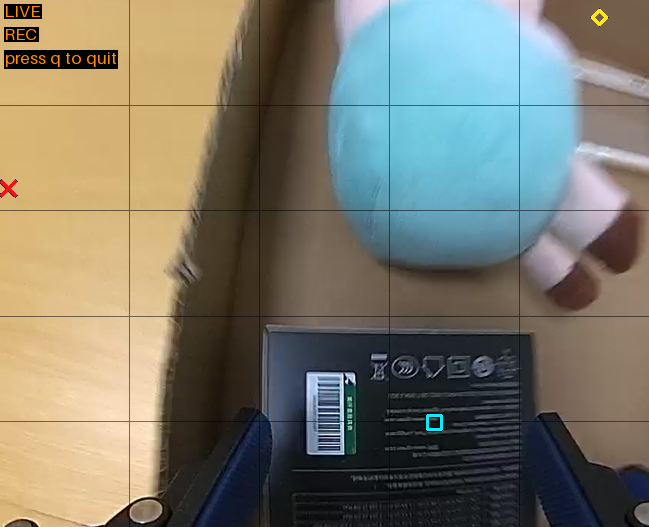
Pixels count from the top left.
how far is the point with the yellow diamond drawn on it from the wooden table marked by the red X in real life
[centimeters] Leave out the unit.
37.8
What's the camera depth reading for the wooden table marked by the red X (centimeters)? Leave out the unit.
22.9
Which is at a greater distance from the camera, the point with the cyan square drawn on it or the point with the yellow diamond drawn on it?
point with the yellow diamond drawn on it
